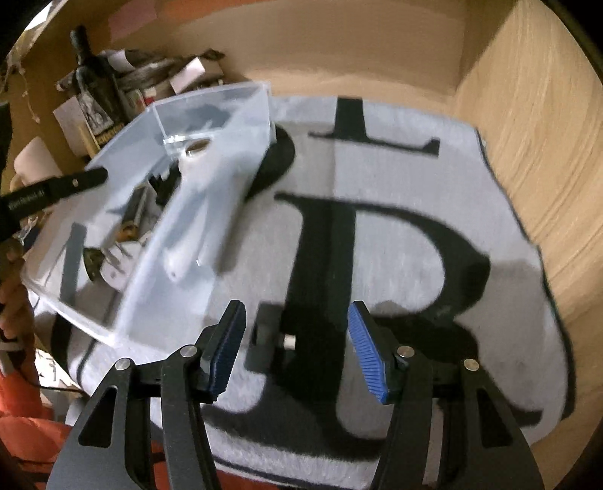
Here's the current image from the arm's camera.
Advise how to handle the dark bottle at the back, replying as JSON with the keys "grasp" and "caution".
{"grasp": "close the fingers around the body and keep it upright", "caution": "avoid knocking the clutter next to it"}
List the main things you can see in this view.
Plastic bin, lettered mat, bottle, gripper fingers, wooden panels
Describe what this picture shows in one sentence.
A black two-fingered gripper is over a grey mat printed with large black letters, beside a clear plastic bin holding assorted small items, with wooden panels around and a dark bottle and clutter behind.
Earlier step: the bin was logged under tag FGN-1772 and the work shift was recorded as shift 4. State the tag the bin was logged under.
The bin was logged under tag FGN-1772.
Estimate the camera's range to the spot at pixel x=483, y=186. Answer in centimeters.
19 centimeters
Guess how far the spot at pixel x=443, y=212 is from the lens. Answer in centimeters.
18 centimeters
State how much farther from the camera the box at pixel x=151, y=181 is than the mat at pixel x=433, y=264. Answer in centimeters.
4 centimeters
closer to camera: the spot at pixel x=249, y=215 or the spot at pixel x=331, y=337?
the spot at pixel x=331, y=337
